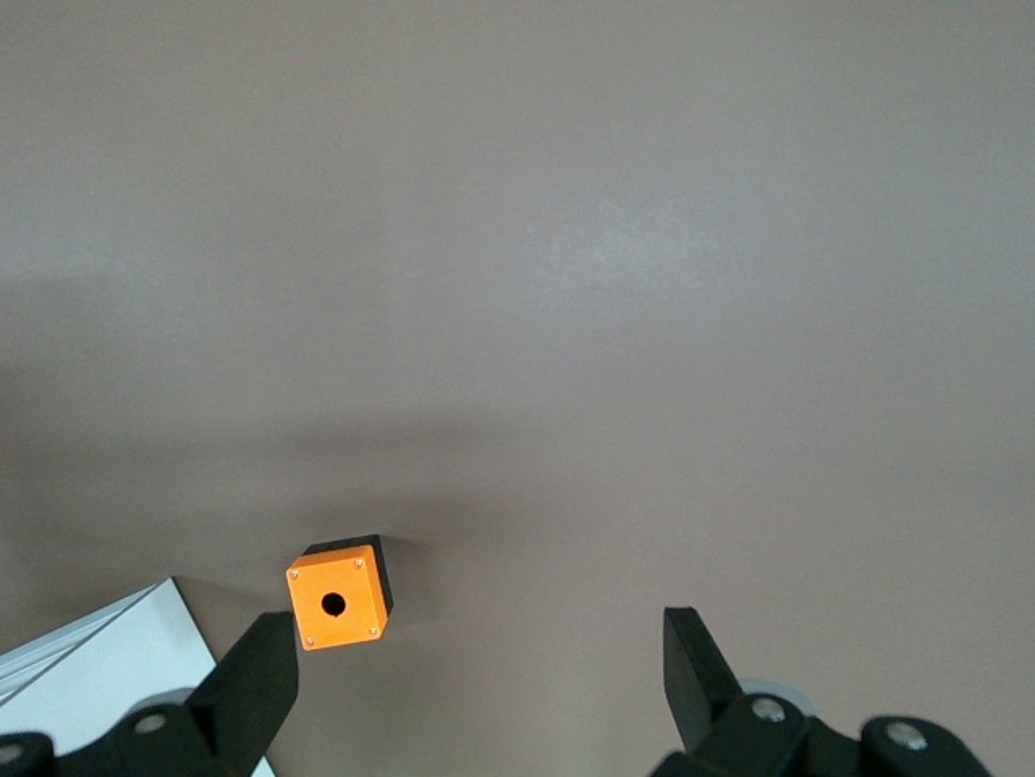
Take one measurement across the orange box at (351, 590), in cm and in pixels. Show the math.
Actual size ≈ 8.3 cm
Edges: (293, 602), (386, 584)
Size in the image = sqrt((386 - 293)^2 + (602 - 584)^2) = 95 px
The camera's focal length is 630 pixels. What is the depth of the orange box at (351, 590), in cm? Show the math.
Distance from the camera = focal length * actual size / size in the image = 630 * 8.3 / 95 = 55.0 cm
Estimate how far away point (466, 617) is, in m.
0.623
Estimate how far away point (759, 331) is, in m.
0.591
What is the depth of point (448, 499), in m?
0.609
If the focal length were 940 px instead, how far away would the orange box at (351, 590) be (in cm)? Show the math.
Distance from the camera = focal length * actual size / size in the image = 940 * 8.3 / 95 = 82.1 cm
